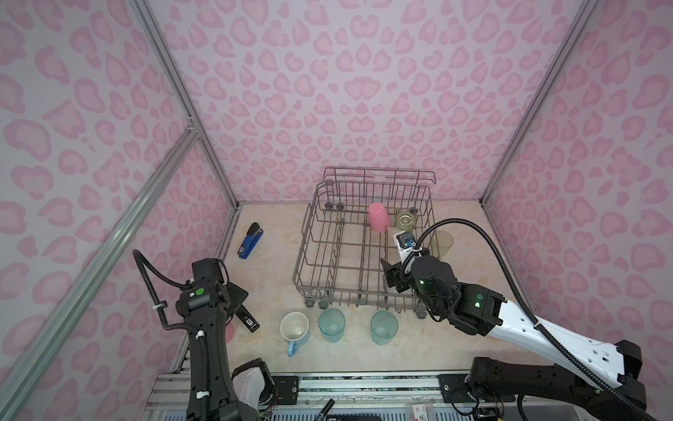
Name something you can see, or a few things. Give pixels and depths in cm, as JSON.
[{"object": "olive translucent cup", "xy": [444, 239], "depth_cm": 98.4}, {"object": "black stapler", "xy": [249, 321], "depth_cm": 84.3}, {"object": "white blue ceramic mug", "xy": [294, 327], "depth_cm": 85.0}]
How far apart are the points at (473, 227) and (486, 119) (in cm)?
64.2
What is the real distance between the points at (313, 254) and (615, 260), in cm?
91.0
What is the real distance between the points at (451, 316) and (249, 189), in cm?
101.6
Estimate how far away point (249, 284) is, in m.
0.97
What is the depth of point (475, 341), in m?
0.83
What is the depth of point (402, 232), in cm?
59.1
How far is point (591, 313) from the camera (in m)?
0.75
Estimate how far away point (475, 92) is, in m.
0.90
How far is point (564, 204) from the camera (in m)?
0.83
